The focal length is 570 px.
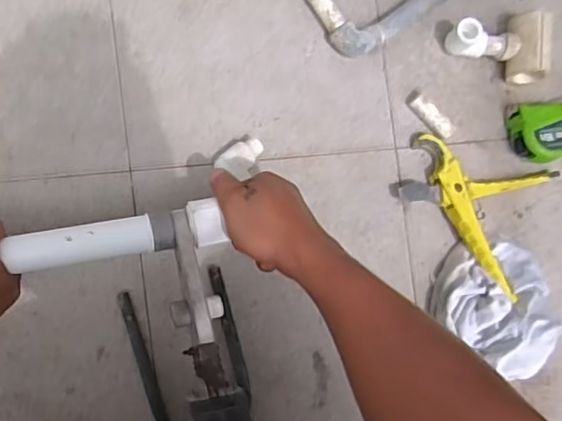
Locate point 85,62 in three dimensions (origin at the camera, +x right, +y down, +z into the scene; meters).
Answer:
(-0.208, -0.154, 0.600)

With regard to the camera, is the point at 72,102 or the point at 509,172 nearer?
the point at 72,102

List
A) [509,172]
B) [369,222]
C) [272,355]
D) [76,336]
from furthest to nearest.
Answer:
[509,172]
[369,222]
[272,355]
[76,336]

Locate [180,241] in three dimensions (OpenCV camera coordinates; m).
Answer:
(-0.089, 0.028, 0.488)

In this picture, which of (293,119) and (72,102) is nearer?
(72,102)

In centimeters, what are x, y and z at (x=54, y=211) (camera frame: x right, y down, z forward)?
(-23.6, 0.1, 56.7)

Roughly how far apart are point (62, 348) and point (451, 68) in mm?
556

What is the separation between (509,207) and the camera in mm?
731

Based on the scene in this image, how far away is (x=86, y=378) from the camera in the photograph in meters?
0.547

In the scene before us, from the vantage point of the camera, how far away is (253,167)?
63.4 cm

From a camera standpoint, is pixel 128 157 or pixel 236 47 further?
pixel 236 47

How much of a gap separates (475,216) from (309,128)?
21.2 cm

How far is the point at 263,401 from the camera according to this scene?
0.603 metres

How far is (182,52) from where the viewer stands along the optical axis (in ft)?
2.090

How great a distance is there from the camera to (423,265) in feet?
2.255

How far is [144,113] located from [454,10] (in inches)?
15.96

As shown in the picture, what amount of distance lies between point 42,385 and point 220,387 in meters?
0.208

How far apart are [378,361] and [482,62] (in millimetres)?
503

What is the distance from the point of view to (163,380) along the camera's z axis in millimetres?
567

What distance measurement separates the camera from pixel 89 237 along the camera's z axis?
474 millimetres

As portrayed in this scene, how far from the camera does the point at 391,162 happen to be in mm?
692

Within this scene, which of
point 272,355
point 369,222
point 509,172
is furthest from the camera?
point 509,172

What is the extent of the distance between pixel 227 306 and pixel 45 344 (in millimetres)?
192
